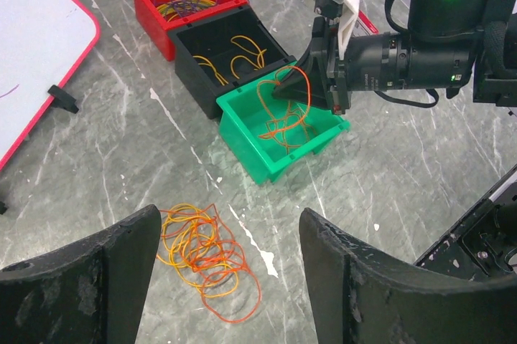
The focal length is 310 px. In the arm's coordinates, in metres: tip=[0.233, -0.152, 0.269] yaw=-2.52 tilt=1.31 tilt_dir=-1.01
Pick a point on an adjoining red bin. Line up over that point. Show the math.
Adjoining red bin: pixel (156, 26)
Where the gripper would land: (190, 270)
Gap right in the picture ~ -0.076 m
Gap up in the picture ~ 0.325 m
Picture right, in the arm's axes = (cos(yaw), sin(yaw)) = (cos(-2.52), sin(-2.52)) = (-0.813, -0.582)
Picture up, in the arm's axes = (-sin(yaw), cos(yaw)) = (0.582, -0.813)
Move = gap right * picture right + gap up * picture up = -0.076 * (-0.813, -0.582) + 0.325 * (0.582, -0.813) = (0.251, -0.220) m
Goal = tip + move = (0.233, -0.152) + (0.251, -0.220) = (0.484, -0.372) m
Length of the move = sqrt(0.251**2 + (-0.220)**2) = 0.334 m
Already lined up (within 0.02 m)? 0.334 >= 0.02, so no
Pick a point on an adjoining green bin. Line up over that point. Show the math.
Adjoining green bin: pixel (262, 155)
Where the gripper would land: (190, 270)
Gap right in the picture ~ 0.070 m
Gap up in the picture ~ 0.126 m
Picture right, in the arm's axes = (cos(yaw), sin(yaw)) = (cos(-2.52), sin(-2.52)) = (-0.813, -0.582)
Picture up, in the arm's axes = (-sin(yaw), cos(yaw)) = (0.582, -0.813)
Move = gap right * picture right + gap up * picture up = 0.070 * (-0.813, -0.582) + 0.126 * (0.582, -0.813) = (0.016, -0.143) m
Goal = tip + move = (0.233, -0.152) + (0.016, -0.143) = (0.249, -0.295) m
Length of the move = sqrt(0.016**2 + (-0.143)**2) = 0.144 m
Already lined up (within 0.02 m)? 0.144 >= 0.02, so no
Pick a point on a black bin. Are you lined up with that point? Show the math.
Black bin: pixel (201, 39)
Where the gripper would land: (190, 270)
Gap right in the picture ~ -0.011 m (measured in the arm's xy plane; from this camera angle, the point appears right of the landing spot)
Gap up in the picture ~ 0.321 m
Picture right, in the arm's axes = (cos(yaw), sin(yaw)) = (cos(-2.52), sin(-2.52)) = (-0.813, -0.582)
Picture up, in the arm's axes = (-sin(yaw), cos(yaw)) = (0.582, -0.813)
Move = gap right * picture right + gap up * picture up = -0.011 * (-0.813, -0.582) + 0.321 * (0.582, -0.813) = (0.196, -0.255) m
Goal = tip + move = (0.233, -0.152) + (0.196, -0.255) = (0.429, -0.407) m
Length of the move = sqrt(0.196**2 + (-0.255)**2) = 0.322 m
Lined up (within 0.02 m)? 0.322 >= 0.02, so no
